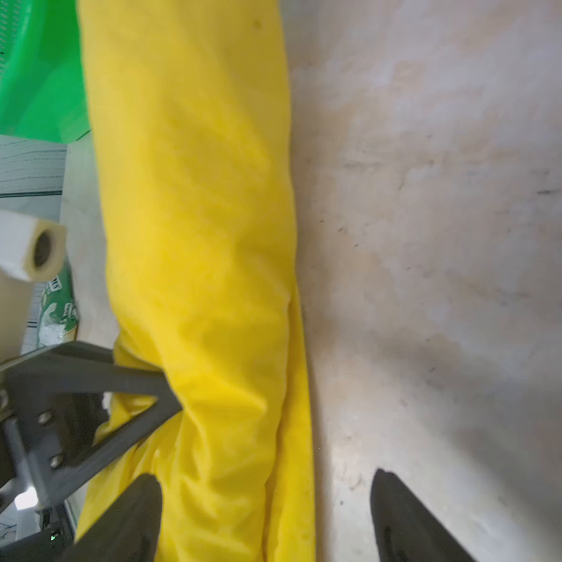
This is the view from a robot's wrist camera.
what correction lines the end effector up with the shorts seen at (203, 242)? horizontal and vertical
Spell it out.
Left twenty-nine millimetres / up fifty-one millimetres
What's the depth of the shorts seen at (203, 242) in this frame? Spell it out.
One hundred sixteen millimetres
